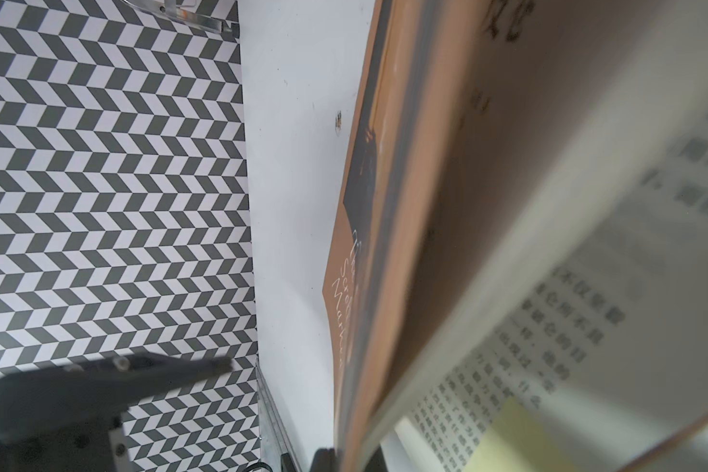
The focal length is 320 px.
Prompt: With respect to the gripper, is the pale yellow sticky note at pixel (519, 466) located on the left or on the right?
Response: right

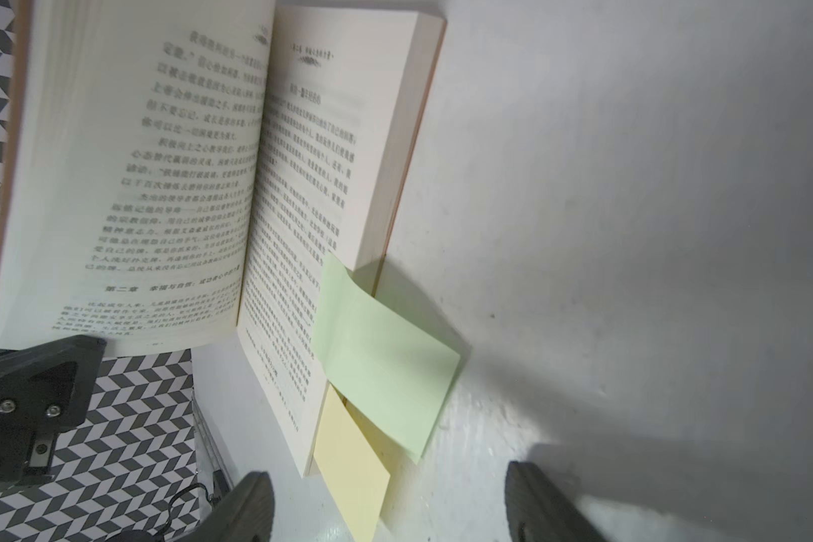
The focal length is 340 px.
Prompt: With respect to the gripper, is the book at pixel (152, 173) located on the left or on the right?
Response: left

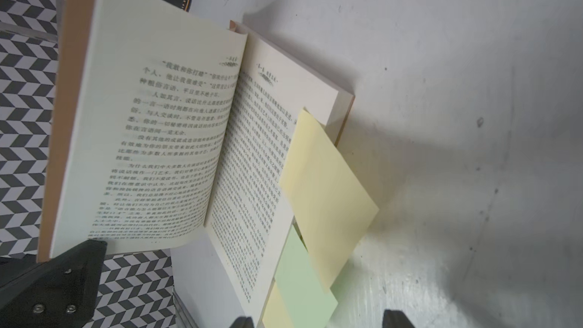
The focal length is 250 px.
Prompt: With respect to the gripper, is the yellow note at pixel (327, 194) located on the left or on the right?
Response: right

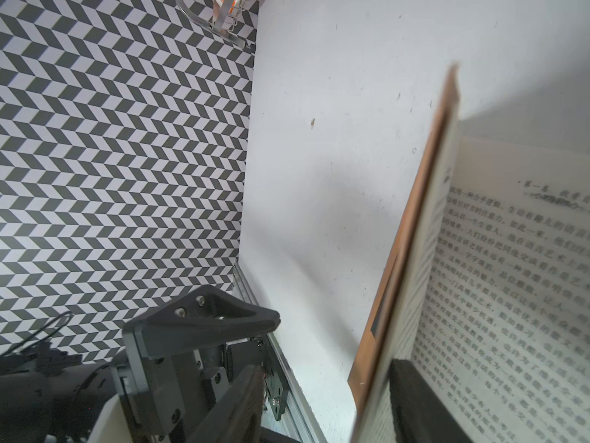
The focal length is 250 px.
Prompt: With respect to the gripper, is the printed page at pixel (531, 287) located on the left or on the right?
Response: right

